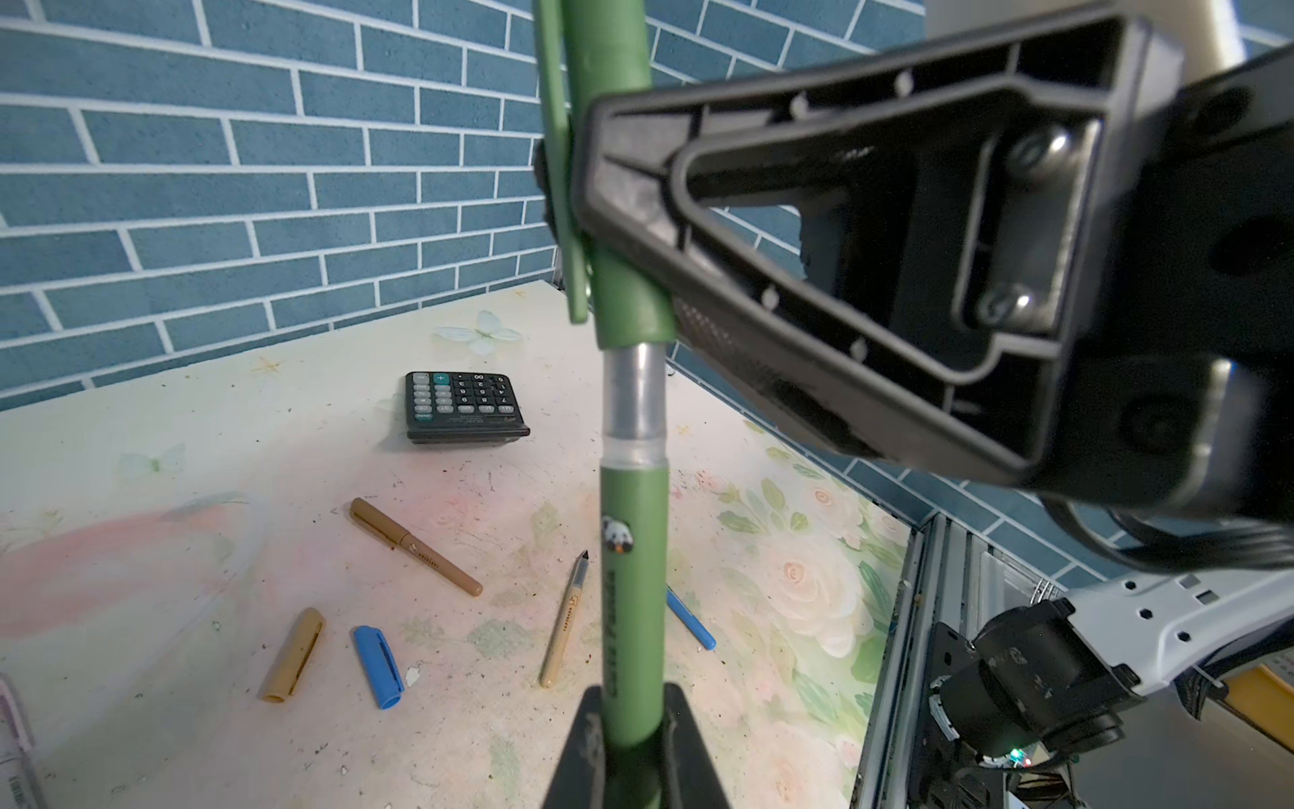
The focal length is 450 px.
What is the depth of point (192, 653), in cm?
30.4
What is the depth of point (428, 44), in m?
0.490
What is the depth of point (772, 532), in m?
0.542
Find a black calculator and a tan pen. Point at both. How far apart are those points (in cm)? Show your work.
Black calculator: at (460, 408), depth: about 50.0 cm
Tan pen: at (393, 532), depth: about 39.4 cm
Gap across the image: about 10.8 cm
Depth gap = 50.0 - 39.4 = 10.6 cm
Straight-line distance = sqrt(gap across the image^2 + depth gap^2) = sqrt(10.8^2 + 10.6^2) = 15.1 cm
